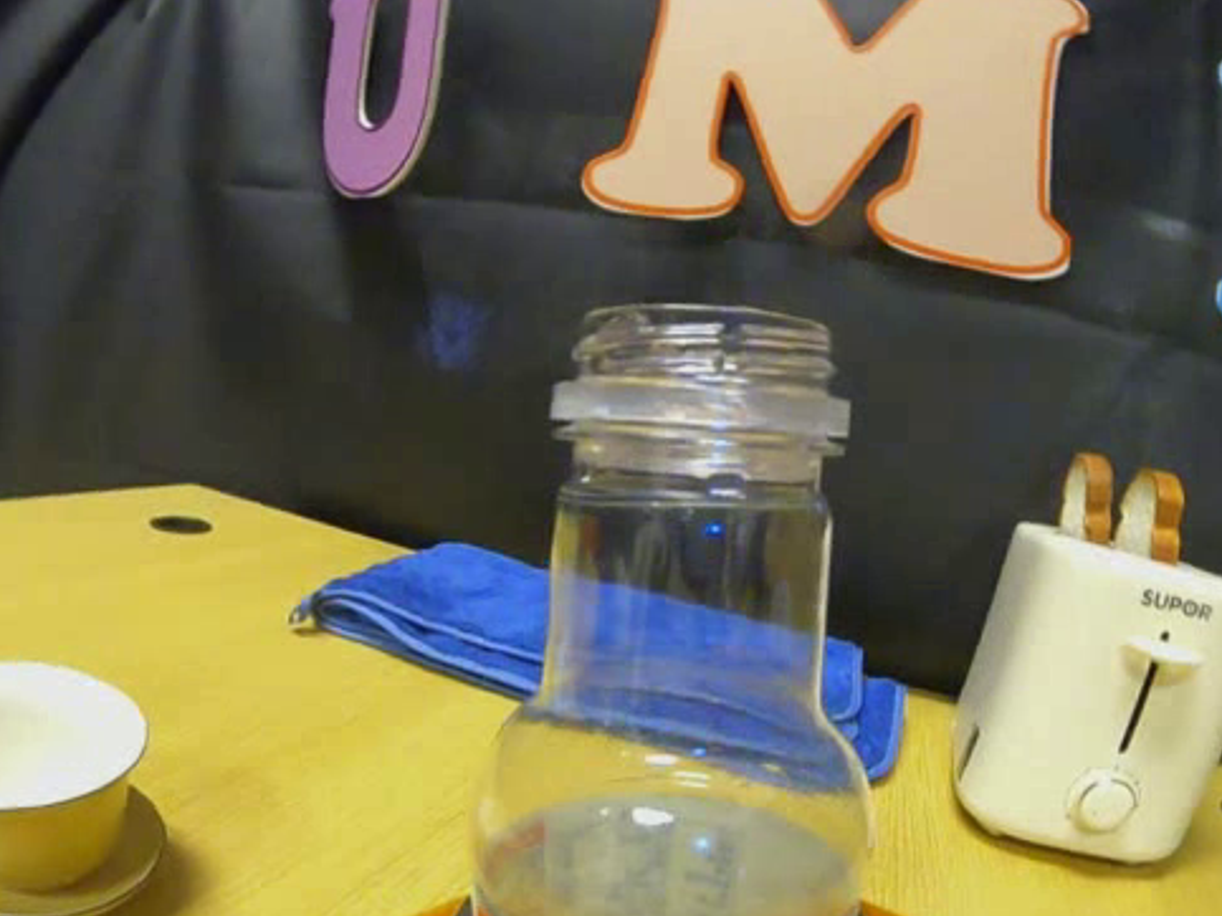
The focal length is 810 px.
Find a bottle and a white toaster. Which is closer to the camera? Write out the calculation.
Bottle: pixel (671, 818), depth: about 9.4 cm
White toaster: pixel (1122, 636), depth: about 31.7 cm
Compare the depths: 9.4 < 31.7
Closer to the camera: bottle
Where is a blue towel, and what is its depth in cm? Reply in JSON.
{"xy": [446, 603], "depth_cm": 51.6}
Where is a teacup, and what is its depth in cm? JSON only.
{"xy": [8, 742], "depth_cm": 17.3}
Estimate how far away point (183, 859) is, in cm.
22.0
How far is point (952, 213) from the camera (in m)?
0.50
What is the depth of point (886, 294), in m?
0.53
